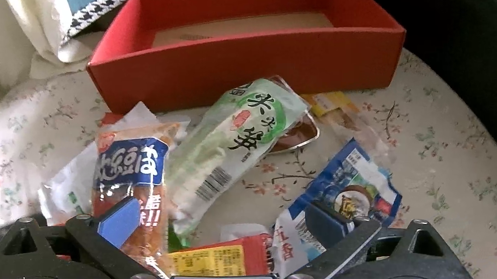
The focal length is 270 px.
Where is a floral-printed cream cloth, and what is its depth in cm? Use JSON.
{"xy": [450, 172], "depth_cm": 18.0}
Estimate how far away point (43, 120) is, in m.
0.279
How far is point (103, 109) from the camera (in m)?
0.274
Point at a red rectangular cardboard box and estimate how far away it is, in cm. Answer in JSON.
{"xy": [188, 46], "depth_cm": 19.8}
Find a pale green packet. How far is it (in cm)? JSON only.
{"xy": [239, 128], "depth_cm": 18.7}
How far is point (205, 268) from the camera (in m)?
0.155
